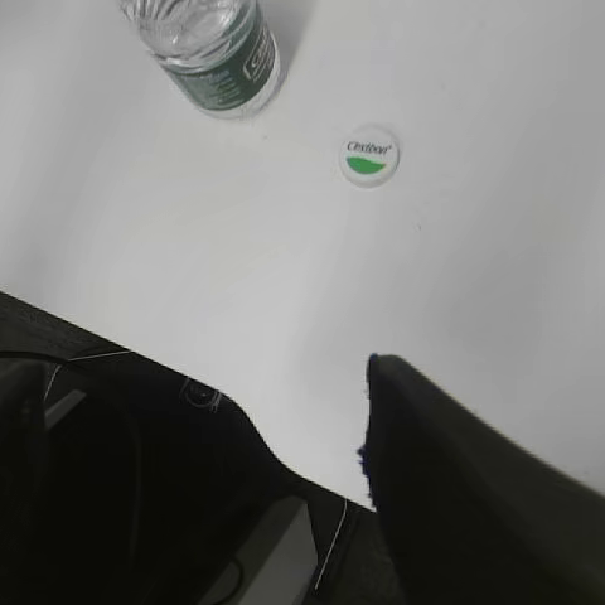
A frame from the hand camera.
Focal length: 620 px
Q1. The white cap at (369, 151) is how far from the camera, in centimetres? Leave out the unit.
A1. 34.2

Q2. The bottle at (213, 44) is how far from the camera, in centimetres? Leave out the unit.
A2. 28.4

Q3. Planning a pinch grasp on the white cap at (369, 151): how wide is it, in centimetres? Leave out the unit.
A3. 3.2

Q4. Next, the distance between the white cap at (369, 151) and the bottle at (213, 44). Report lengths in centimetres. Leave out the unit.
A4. 11.0

